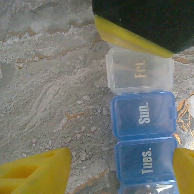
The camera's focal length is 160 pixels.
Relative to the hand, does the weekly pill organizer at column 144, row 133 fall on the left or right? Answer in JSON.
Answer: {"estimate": "right"}
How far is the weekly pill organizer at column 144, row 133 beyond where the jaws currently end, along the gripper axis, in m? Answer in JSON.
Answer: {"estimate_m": 0.011}
